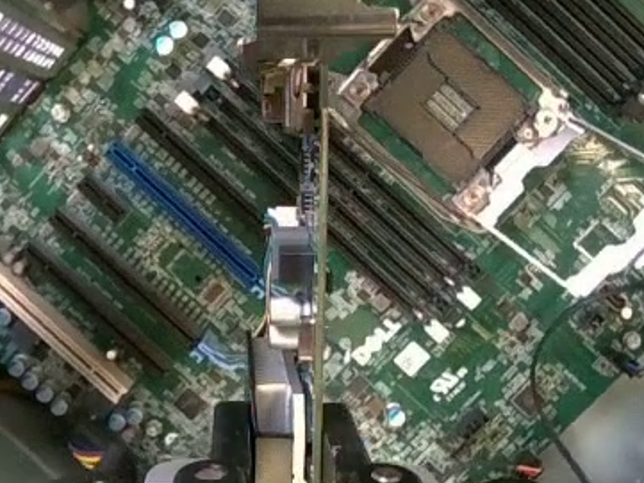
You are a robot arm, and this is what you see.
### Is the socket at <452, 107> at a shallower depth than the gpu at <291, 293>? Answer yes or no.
No.

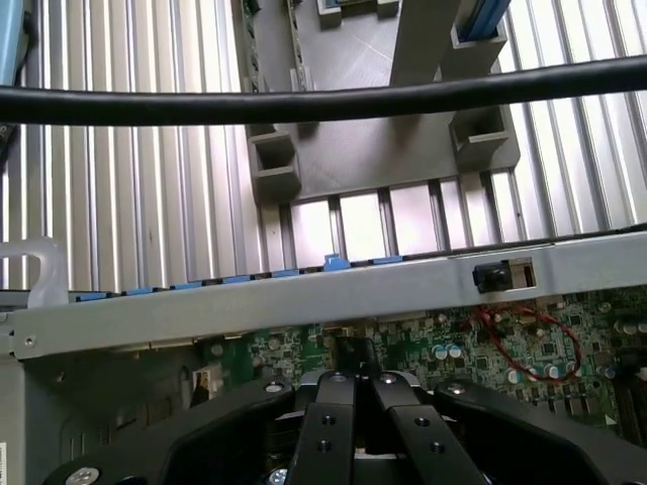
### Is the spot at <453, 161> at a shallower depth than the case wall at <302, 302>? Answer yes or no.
No.

